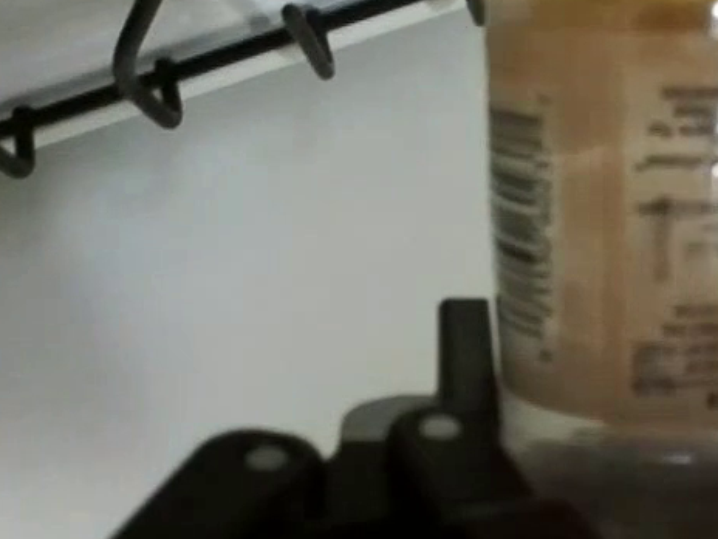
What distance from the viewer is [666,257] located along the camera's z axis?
122 mm

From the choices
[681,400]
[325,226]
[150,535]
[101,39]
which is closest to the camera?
[150,535]

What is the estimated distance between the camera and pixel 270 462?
116 mm

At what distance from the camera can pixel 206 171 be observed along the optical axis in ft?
1.546

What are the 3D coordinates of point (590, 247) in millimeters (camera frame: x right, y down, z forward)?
(26, -3, 125)

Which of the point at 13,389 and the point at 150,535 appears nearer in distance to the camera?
the point at 150,535

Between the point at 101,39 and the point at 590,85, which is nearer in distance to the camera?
the point at 590,85

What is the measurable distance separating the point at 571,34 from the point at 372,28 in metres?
0.305

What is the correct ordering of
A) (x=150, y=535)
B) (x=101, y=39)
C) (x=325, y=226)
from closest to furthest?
(x=150, y=535)
(x=101, y=39)
(x=325, y=226)

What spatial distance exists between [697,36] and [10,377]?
0.411 m

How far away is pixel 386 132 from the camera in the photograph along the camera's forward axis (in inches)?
17.85

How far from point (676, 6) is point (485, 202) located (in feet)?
1.068

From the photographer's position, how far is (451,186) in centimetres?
44.3

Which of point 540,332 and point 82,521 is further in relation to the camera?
point 82,521

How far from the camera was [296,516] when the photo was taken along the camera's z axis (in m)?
0.113

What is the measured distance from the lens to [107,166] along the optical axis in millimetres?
483

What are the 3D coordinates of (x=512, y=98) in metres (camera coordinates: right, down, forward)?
(0.017, -0.019, 0.127)

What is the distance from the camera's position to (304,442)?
12.0 centimetres

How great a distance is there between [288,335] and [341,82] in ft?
0.343

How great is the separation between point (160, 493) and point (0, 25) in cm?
30.6

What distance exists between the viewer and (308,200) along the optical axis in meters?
0.457

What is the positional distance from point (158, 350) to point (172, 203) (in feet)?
0.199

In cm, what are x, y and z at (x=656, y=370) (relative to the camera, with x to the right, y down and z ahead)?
(3.3, 1.1, 12.6)
